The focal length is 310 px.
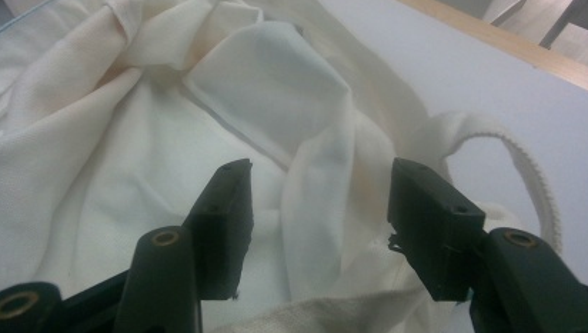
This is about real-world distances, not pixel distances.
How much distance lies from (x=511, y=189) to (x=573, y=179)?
54mm

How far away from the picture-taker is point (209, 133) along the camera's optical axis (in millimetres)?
211

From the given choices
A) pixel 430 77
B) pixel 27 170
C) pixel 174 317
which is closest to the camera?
pixel 174 317

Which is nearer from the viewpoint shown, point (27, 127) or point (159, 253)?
point (159, 253)

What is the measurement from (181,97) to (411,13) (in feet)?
1.003

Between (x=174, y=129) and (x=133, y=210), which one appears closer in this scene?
(x=133, y=210)

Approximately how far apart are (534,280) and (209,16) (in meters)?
0.218

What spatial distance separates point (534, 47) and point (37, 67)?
1.635 feet

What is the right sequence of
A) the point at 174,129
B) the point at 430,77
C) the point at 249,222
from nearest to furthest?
the point at 249,222
the point at 174,129
the point at 430,77

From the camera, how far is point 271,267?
6.22 inches

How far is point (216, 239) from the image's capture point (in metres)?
0.072

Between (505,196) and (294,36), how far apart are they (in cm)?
18.1

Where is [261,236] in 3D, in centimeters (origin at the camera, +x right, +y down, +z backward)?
(-1.7, 3.8, -16.7)

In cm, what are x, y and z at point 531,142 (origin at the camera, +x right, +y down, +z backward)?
(19.5, -2.0, -25.2)

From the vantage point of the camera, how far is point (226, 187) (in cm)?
8.3

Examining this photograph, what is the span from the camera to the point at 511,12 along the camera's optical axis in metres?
1.835

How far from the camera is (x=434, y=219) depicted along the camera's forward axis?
76 mm

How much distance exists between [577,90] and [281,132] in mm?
306

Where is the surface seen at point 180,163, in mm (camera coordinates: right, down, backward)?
(-71, -2, -194)

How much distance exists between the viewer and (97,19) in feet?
0.554

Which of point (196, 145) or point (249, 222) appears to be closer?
point (249, 222)

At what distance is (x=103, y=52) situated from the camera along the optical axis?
17.4 centimetres

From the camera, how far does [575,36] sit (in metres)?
1.698
